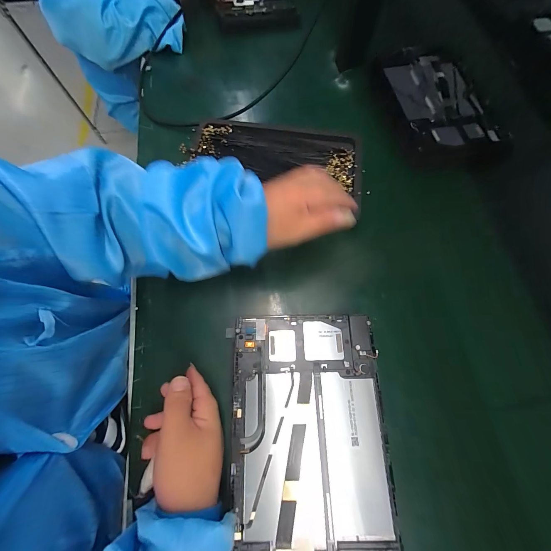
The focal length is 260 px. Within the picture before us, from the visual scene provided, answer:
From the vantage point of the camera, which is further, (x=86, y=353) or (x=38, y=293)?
(x=86, y=353)

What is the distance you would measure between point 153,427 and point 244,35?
26.52 inches

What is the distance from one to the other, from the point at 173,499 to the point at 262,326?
0.16m

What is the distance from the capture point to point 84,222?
0.22 meters

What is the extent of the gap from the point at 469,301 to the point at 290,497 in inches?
13.96

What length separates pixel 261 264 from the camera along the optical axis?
1.190 ft

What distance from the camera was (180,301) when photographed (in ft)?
1.12

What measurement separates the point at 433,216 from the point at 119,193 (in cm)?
41.3

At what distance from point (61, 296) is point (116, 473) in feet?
0.59

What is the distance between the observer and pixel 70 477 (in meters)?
0.20

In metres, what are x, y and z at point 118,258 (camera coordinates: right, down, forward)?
(-0.152, -0.016, 0.255)

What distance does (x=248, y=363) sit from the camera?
280 mm

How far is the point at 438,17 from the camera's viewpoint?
0.51 meters

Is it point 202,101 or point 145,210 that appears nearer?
point 145,210

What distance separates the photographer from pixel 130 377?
0.986 feet

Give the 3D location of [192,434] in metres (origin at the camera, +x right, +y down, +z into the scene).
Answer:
(-0.073, 0.139, 0.231)

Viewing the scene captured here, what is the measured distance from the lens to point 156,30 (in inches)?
18.64

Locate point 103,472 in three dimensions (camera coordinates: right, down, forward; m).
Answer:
(-0.153, 0.175, 0.234)

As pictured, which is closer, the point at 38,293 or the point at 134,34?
the point at 38,293

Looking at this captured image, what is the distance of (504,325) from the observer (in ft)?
1.22

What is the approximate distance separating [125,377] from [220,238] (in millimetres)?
192

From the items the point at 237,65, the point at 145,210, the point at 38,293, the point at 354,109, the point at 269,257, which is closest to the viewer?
the point at 38,293

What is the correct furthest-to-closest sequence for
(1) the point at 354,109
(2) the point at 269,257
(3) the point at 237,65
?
1. (3) the point at 237,65
2. (1) the point at 354,109
3. (2) the point at 269,257
